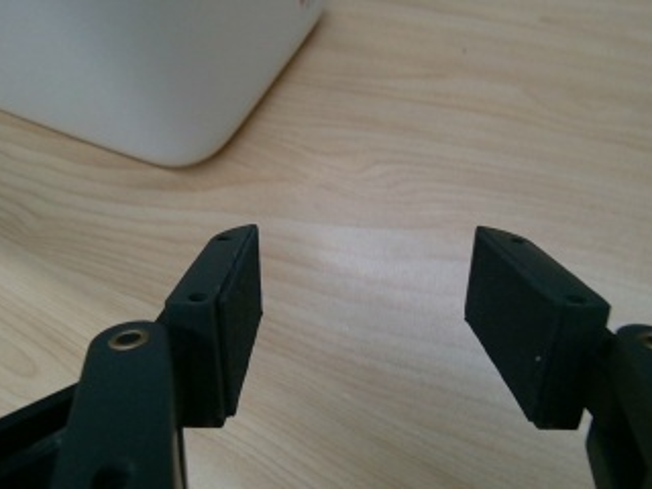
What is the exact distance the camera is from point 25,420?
0.063 meters

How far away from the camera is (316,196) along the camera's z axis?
0.222m

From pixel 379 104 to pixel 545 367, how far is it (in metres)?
0.198

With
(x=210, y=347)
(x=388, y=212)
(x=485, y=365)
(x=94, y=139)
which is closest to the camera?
(x=210, y=347)

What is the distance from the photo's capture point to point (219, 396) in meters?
0.075

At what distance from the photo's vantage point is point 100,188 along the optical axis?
24.6cm

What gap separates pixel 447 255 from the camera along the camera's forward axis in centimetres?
19.8

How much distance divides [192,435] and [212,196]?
4.53 inches

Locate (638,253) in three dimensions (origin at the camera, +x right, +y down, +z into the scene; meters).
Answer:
(0.133, 0.004, 0.186)

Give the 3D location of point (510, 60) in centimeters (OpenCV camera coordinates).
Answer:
(10.4, -10.4, 24.9)

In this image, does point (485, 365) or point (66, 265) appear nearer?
point (485, 365)

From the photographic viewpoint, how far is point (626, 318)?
17.4 centimetres

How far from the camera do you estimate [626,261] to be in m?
0.185

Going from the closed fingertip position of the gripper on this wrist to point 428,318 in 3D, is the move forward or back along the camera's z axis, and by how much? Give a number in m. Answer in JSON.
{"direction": "forward", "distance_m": 0.073}

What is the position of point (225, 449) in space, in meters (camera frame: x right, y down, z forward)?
(-0.039, 0.080, 0.172)

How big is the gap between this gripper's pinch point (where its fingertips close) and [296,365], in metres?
0.087

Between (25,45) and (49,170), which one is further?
(49,170)

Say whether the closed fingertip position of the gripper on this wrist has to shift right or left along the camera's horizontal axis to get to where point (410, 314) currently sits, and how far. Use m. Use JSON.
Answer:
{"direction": "right", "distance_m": 0.026}

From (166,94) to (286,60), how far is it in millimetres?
88

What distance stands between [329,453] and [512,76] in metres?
0.213

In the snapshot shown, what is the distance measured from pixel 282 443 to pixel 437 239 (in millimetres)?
109

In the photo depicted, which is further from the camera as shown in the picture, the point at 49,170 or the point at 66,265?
the point at 49,170

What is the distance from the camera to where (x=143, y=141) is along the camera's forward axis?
220mm

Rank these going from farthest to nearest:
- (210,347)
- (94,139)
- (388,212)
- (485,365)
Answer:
(94,139) → (388,212) → (485,365) → (210,347)

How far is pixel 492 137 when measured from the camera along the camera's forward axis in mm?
224

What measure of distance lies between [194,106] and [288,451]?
15.5 centimetres

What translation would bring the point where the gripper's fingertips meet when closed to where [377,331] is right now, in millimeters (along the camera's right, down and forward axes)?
(12, 30, 74)
